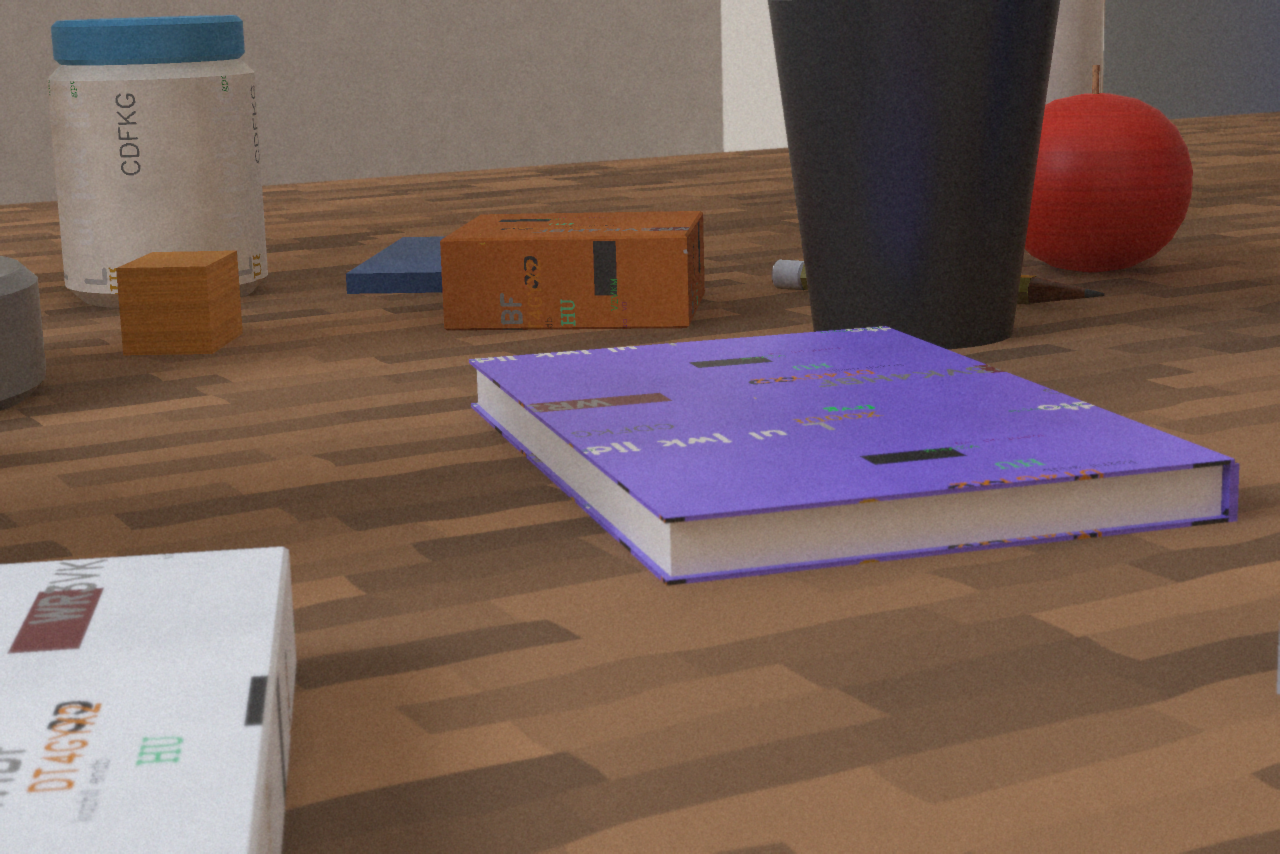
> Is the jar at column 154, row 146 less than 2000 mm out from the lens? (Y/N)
Y.
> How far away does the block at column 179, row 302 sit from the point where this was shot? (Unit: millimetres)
614 mm.
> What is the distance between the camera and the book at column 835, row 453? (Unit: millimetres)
411 mm.
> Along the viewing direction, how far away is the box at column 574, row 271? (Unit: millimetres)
638 mm.
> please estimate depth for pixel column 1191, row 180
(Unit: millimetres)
717 mm.
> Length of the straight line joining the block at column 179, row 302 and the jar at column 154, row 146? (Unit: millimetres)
102 mm.
